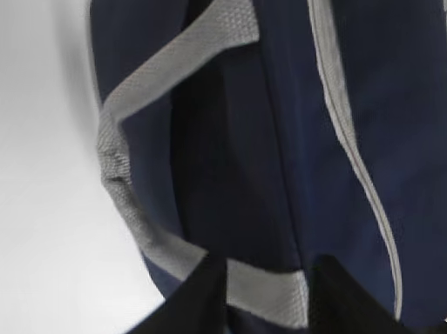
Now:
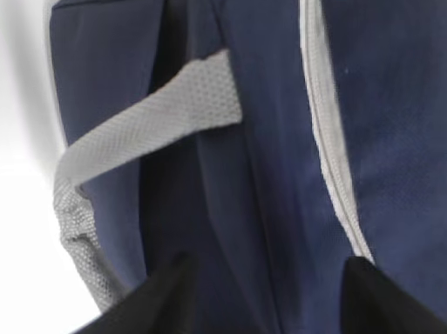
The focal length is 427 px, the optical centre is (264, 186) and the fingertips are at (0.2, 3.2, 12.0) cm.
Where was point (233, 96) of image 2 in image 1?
[252, 19]
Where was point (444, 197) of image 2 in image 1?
[433, 121]
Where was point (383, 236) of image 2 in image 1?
[379, 157]
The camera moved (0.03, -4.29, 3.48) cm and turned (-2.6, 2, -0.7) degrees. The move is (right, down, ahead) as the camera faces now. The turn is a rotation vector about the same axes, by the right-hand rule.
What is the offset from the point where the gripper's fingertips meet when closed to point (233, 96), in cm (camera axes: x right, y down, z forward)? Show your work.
Match in image 1: (252, 19)
Lens distortion: small
With the camera's turn undone = (252, 19) rotated by (2.6, -2, 0.7) degrees = (239, -4)
Disparity in y = -4 - 96 = -100 px
Pixels from centre = -4 - 186 = -190 px
Depth = (focal length × move down - pixels from centre × move ahead) / disparity = (427 × (-4.29) - (-190) × 3.48) / (-100) = (-1831.83 - (-661.2)) / (-100) = -1170.63 / (-100) = 11.7 cm
Right of the camera = (x - centre x) × depth / focal length = (233 - 264) × 11.7 / 427 = -0.8 cm
Down from the camera = (y - centre y) × depth / focal length = (96 - 186) × 11.7 / 427 = -2.5 cm
From the fingertips = (right, down, depth) - fingertips = (-0.8, -2.5, 11.7) - (0.2, 3.2, 12.0) = (-1.0, -5.7, -0.3) cm
Between the fingers? no
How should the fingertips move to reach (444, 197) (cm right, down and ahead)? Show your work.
Match in image 1: (433, 121)
Lens distortion: small
With the camera's turn undone = (433, 121) rotated by (2.6, -2, 0.7) degrees = (418, 104)
Disparity in y = 104 - 197 = -93 px
Pixels from centre = 104 - 186 = -82 px
Depth = (focal length × move down - pixels from centre × move ahead) / disparity = (427 × (-4.29) - (-82) × 3.48) / (-93) = (-1831.83 - (-285.36)) / (-93) = -1546.47 / (-93) = 16.6 cm
Right of the camera = (x - centre x) × depth / focal length = (444 - 264) × 16.6 / 427 = 7.0 cm
Down from the camera = (y - centre y) × depth / focal length = (197 - 186) × 16.6 / 427 = 0.4 cm
From the fingertips = (right, down, depth) - fingertips = (7.0, 0.4, 16.6) - (0.2, 3.2, 12.0) = (6.8, -2.8, 4.6) cm
Between the fingers? no
